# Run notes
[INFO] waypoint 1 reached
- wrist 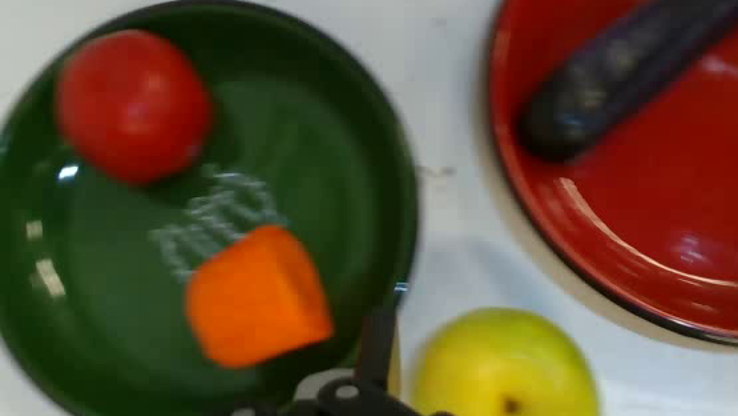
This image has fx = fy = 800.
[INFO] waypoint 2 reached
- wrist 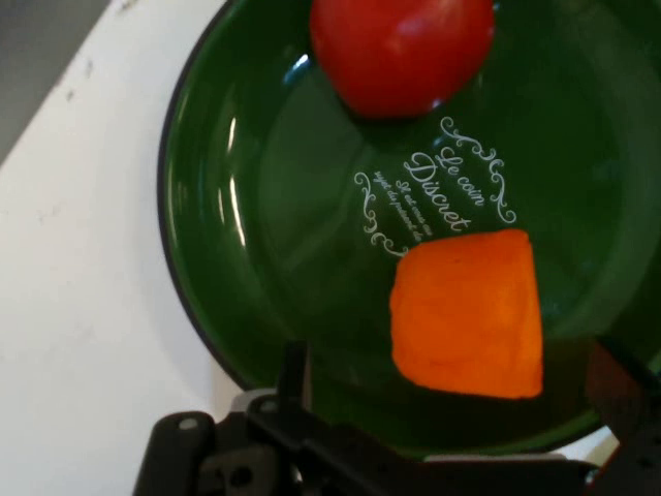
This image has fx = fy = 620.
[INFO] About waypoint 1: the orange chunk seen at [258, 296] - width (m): 0.065
